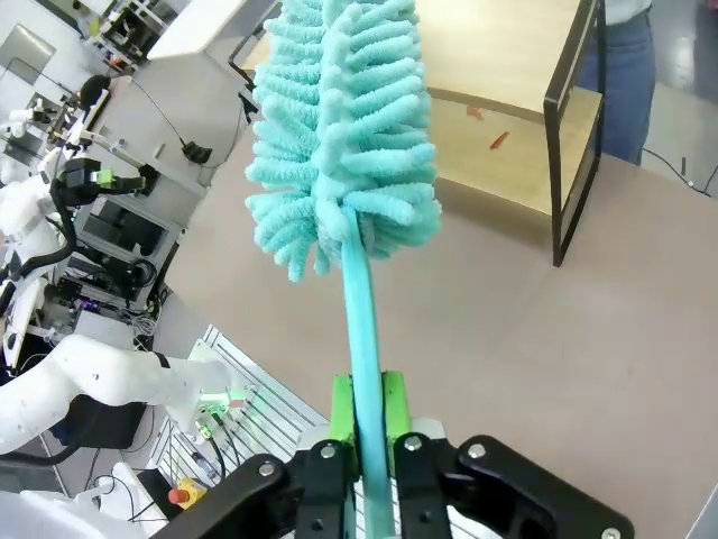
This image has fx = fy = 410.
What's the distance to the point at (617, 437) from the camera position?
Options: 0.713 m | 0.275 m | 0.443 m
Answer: 0.443 m
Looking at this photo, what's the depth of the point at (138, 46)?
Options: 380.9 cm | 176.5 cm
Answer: 380.9 cm
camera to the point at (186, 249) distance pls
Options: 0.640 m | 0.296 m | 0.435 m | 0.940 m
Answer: 0.940 m
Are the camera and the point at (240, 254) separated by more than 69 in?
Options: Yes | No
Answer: No
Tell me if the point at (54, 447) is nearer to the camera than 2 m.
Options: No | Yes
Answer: No
